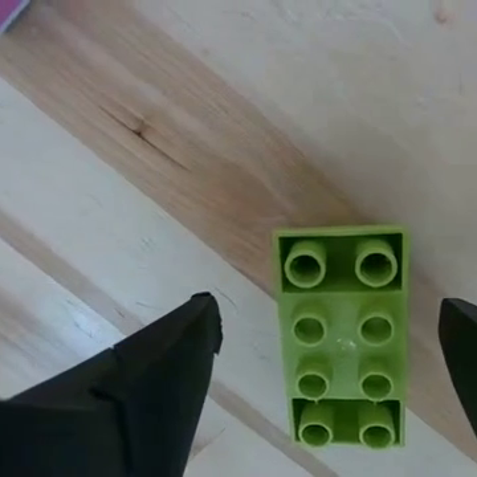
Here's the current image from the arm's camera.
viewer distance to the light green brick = 0.108 m
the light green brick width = 0.032 m
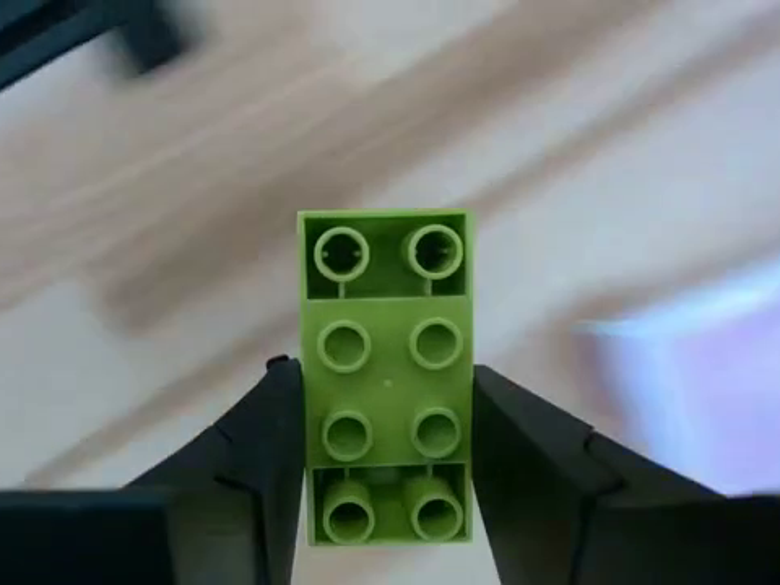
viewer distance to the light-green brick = 0.095 m
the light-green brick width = 0.030 m
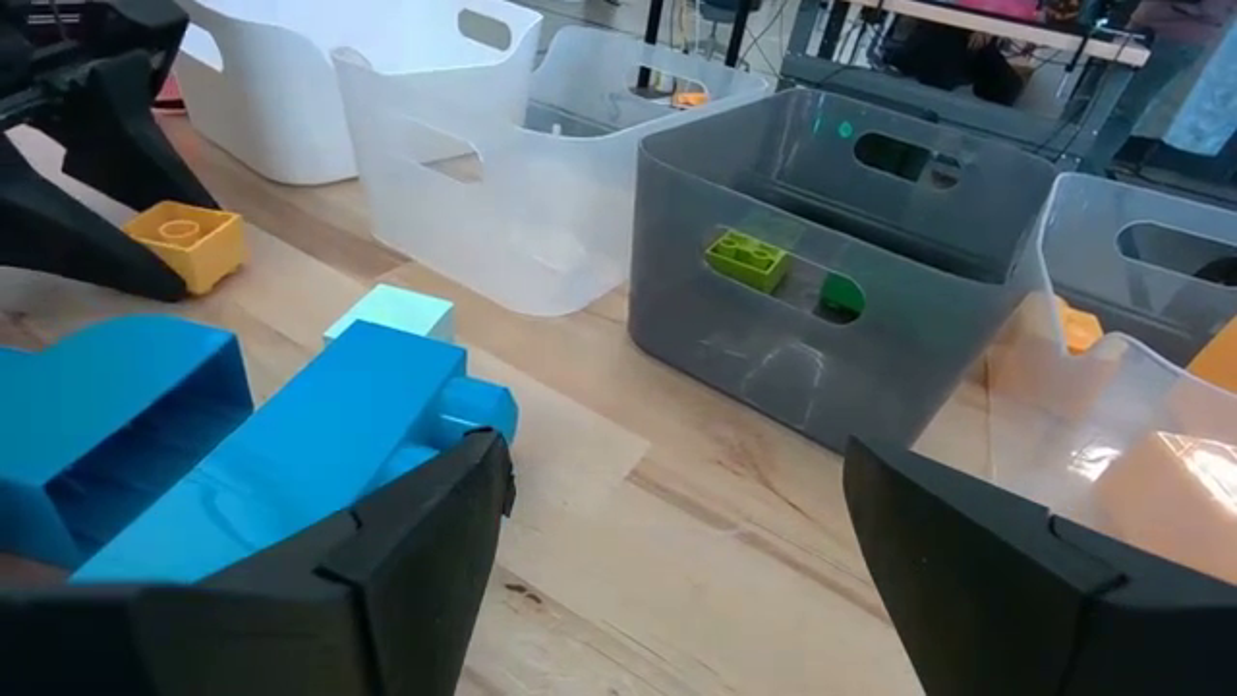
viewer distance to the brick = 0.244 m
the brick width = 0.039 m
